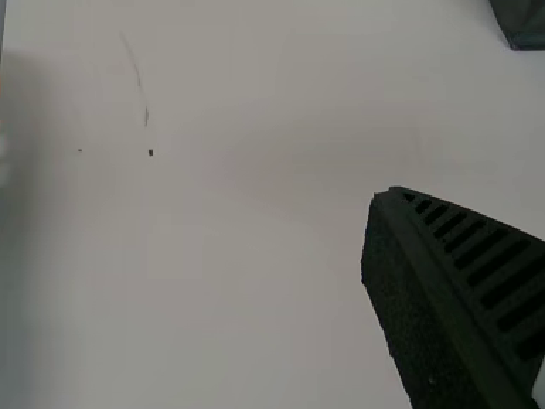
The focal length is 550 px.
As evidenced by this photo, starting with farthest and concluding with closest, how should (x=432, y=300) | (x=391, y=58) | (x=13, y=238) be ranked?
(x=391, y=58) → (x=13, y=238) → (x=432, y=300)

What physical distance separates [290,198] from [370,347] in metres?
0.12

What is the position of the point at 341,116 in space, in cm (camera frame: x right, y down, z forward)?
(6.0, -7.7, 49.0)

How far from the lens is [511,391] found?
0.07m

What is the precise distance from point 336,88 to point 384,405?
262mm

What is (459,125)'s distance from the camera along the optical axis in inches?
19.97

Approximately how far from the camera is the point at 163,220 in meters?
0.42

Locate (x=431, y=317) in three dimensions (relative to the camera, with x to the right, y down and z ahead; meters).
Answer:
(0.024, 0.017, 0.089)

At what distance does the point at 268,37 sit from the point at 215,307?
0.26 meters

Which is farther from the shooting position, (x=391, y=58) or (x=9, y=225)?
(x=391, y=58)

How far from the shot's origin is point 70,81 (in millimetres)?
458

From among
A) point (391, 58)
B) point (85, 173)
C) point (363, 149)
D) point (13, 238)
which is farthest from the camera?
point (391, 58)

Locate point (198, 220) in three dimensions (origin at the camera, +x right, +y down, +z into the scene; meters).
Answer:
(-0.058, 0.012, 0.429)

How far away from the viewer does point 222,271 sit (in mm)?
416

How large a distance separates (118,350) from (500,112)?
0.39 metres

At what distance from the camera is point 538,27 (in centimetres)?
53.8

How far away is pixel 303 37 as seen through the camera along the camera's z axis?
20.42 inches

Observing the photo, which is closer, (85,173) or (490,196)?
(85,173)

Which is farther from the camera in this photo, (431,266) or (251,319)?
(251,319)

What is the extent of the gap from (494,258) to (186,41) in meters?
0.45

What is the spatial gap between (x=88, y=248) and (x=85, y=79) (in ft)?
0.51

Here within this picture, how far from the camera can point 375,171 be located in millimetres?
473

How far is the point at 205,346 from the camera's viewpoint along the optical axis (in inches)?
15.46
